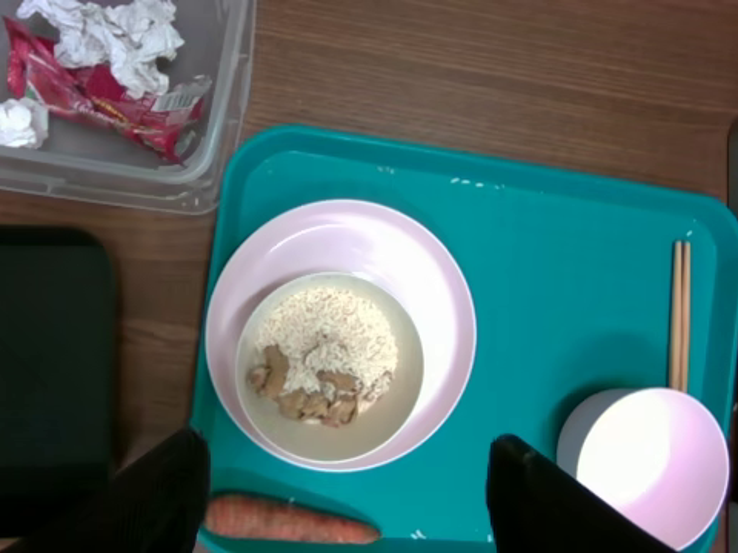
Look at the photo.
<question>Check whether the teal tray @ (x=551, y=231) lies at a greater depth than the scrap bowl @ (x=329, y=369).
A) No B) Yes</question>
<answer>B) Yes</answer>
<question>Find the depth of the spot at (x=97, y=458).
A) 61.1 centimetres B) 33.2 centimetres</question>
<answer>B) 33.2 centimetres</answer>
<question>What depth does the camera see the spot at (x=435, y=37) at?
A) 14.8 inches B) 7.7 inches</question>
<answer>A) 14.8 inches</answer>
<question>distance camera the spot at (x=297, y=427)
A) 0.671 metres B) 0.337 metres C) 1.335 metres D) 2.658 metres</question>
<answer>B) 0.337 metres</answer>
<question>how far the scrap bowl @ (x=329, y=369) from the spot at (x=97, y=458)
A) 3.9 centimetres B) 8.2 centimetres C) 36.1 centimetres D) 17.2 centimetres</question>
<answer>D) 17.2 centimetres</answer>
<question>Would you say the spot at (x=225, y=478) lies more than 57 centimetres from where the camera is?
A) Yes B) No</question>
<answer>B) No</answer>
